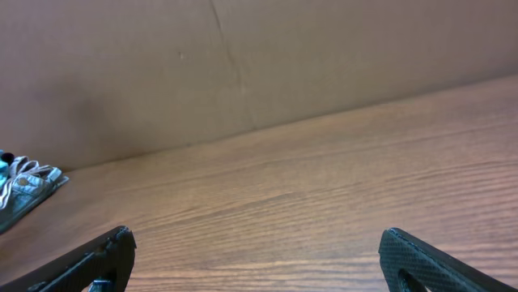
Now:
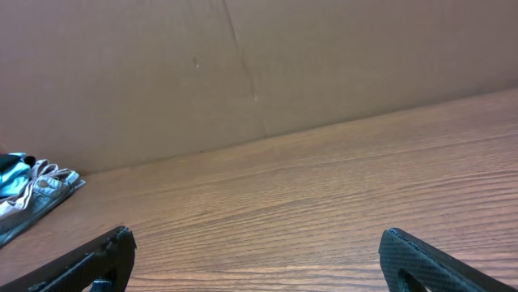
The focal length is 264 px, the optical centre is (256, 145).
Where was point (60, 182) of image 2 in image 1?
[41, 180]
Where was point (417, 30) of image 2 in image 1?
[404, 21]
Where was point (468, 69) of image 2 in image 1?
[453, 60]
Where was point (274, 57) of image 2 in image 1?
[261, 48]
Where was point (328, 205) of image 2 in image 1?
[316, 199]
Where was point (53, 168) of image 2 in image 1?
[33, 165]
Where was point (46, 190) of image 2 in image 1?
[26, 188]
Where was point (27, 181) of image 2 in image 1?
[6, 179]
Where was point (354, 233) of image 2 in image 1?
[342, 226]
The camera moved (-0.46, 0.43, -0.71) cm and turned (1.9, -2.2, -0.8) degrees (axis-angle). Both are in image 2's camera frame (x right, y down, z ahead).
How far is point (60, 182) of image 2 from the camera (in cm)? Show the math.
In image 1: (41, 180)
Lens distortion: small
Corrected for the turn = (41, 180) rotated by (-1.9, 2.2, 0.8) degrees = (56, 185)
Disparity in x = 56 - 60 = -4 px, too small to triangulate
Depth by eye: about 66.6 cm
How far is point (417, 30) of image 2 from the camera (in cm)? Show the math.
In image 1: (404, 21)
Lens distortion: small
Corrected for the turn = (404, 21) rotated by (-1.9, 2.2, 0.8) degrees = (417, 31)
Disparity in y = 31 - 30 = 1 px, too small to triangulate
Depth by eye: about 49.9 cm
